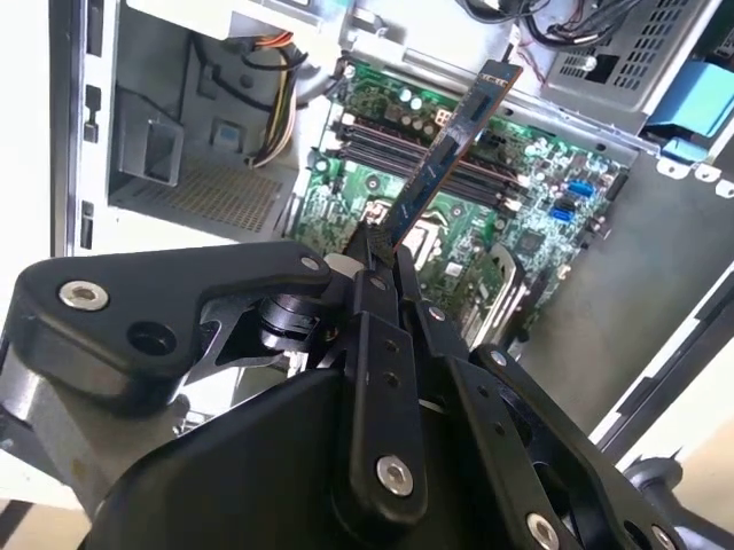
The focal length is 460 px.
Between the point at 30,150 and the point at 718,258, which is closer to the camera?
the point at 30,150

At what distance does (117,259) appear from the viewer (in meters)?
0.077

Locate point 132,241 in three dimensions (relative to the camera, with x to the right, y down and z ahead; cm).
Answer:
(-12.2, -1.7, 23.6)

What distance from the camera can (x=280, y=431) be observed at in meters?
0.070

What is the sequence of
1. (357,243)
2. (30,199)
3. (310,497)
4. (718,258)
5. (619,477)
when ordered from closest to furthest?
(310,497) → (619,477) → (357,243) → (30,199) → (718,258)

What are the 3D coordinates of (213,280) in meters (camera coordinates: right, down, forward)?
(-0.029, 0.001, 0.085)

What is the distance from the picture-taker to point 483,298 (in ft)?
1.181

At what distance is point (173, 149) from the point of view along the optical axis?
21.6cm

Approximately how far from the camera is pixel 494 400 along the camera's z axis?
0.294 ft

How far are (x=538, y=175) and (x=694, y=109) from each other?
155mm

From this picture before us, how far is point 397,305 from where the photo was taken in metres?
0.123

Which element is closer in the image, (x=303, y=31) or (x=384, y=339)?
(x=384, y=339)

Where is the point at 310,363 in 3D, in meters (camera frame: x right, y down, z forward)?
(-0.014, 0.022, 0.111)

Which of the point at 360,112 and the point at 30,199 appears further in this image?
the point at 360,112

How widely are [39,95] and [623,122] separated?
0.277 m

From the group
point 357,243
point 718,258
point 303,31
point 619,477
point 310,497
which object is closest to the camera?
point 310,497

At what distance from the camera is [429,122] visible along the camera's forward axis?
340 millimetres

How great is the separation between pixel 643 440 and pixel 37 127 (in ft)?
1.241

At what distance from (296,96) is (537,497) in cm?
33.2

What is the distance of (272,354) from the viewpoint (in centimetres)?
10.7

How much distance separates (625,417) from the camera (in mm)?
288

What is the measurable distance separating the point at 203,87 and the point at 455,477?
0.346 meters

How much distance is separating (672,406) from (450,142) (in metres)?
0.242
